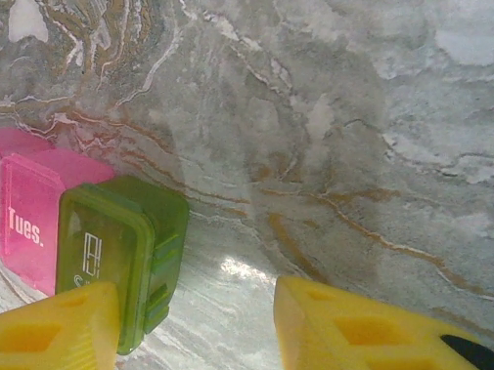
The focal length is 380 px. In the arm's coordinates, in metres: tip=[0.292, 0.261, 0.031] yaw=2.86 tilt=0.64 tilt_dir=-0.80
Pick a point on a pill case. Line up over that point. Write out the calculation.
Pill case: at (89, 234)
Going straight down, the gripper lands at: (226, 272)
Gap right in the image ~ -0.025 m
Gap up in the image ~ 0.015 m
Image right, in the arm's axes = (cos(yaw), sin(yaw)) = (cos(2.86), sin(2.86)) = (-0.961, 0.278)
Image up, in the arm's axes = (-sin(yaw), cos(yaw)) = (-0.278, -0.961)
Move = gap right * image right + gap up * image up = -0.025 * (-0.961, 0.278) + 0.015 * (-0.278, -0.961) = (0.020, -0.021) m
New position = tip + move = (0.292, 0.261) + (0.020, -0.021) = (0.312, 0.240) m
Distance to move = sqrt(0.020**2 + (-0.021)**2) = 0.029 m
Lined up already (within 0.02 m)? 0.029 >= 0.02, so no
